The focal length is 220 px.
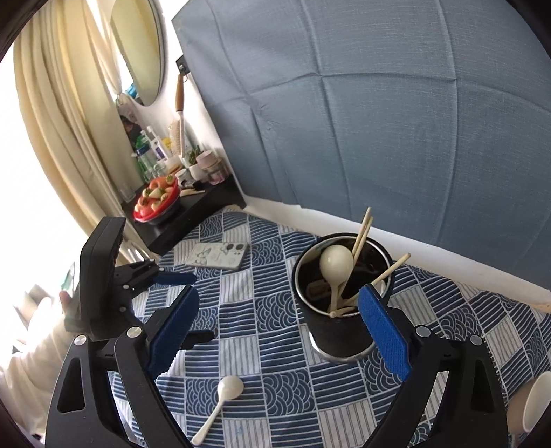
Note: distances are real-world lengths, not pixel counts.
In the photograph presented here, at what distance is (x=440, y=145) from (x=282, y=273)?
36.0 centimetres

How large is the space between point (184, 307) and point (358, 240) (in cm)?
18.8

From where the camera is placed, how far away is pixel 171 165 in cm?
76.2

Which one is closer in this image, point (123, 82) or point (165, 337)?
point (165, 337)

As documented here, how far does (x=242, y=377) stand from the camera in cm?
27.7

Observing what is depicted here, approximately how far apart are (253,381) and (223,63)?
2.000 feet

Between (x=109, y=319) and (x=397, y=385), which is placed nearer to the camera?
(x=109, y=319)

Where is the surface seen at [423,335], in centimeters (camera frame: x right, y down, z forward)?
(5.9, 4.4, 6.3)

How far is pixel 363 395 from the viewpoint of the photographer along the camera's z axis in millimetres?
209

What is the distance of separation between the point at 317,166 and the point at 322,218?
0.461 feet

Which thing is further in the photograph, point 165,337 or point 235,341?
point 235,341

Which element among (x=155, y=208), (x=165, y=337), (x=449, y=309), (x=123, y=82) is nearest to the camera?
(x=165, y=337)

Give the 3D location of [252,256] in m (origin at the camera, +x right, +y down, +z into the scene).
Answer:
(-0.051, 0.071, 0.474)

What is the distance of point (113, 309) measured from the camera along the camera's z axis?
0.507 feet

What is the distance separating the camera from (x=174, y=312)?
0.273 feet

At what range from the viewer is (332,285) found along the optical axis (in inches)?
9.47

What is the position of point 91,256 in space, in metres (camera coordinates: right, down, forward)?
(-0.143, 0.024, 0.121)

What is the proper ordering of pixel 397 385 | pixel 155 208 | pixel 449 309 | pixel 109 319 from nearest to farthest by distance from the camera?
pixel 109 319 → pixel 397 385 → pixel 449 309 → pixel 155 208

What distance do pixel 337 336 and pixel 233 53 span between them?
1.679 feet

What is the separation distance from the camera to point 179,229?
58.2 centimetres

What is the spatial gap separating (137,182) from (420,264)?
122.1cm

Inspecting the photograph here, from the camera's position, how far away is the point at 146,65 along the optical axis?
54.5cm

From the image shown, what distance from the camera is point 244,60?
1.102ft
